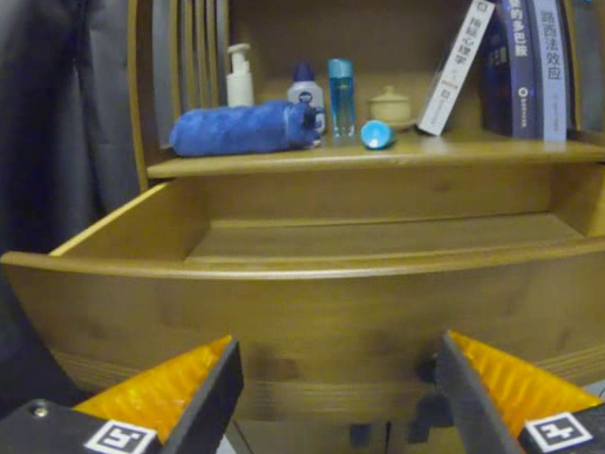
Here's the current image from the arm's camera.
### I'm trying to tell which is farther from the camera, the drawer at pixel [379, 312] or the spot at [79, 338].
The spot at [79, 338]

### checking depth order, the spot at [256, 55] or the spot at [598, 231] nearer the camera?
The spot at [598, 231]

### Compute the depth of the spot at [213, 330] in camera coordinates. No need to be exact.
18 centimetres

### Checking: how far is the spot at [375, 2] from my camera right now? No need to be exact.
59 centimetres

